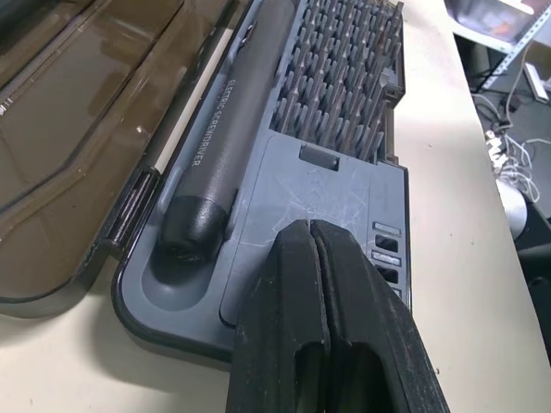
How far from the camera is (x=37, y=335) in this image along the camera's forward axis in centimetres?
9.1

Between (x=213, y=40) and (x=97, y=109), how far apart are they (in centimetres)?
6.7

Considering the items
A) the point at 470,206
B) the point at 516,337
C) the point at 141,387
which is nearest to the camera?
the point at 141,387

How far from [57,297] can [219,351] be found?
0.148ft

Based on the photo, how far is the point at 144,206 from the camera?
0.333ft

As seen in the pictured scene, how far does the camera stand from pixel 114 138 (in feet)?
0.39

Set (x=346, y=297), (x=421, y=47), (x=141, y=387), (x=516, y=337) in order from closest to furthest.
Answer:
(x=346, y=297), (x=141, y=387), (x=516, y=337), (x=421, y=47)

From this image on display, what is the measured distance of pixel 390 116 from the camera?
0.17 metres

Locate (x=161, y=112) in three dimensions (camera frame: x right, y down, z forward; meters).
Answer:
(-0.041, -0.034, 0.132)

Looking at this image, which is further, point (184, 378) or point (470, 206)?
point (470, 206)

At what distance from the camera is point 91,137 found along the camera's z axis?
11.7cm

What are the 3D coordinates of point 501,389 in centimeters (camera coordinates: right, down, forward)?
(7.2, 5.9, 11.6)

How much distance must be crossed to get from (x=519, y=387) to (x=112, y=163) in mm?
149

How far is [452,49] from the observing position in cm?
24.2

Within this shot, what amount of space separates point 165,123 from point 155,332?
0.251 feet

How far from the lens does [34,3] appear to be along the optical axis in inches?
5.46

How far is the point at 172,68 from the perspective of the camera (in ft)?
0.48

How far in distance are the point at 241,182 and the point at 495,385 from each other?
0.339 feet

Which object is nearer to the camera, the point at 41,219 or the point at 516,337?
the point at 41,219

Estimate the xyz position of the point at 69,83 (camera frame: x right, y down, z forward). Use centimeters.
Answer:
(-7.1, -4.3, 12.5)

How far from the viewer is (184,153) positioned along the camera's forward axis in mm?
110

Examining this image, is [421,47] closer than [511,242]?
No
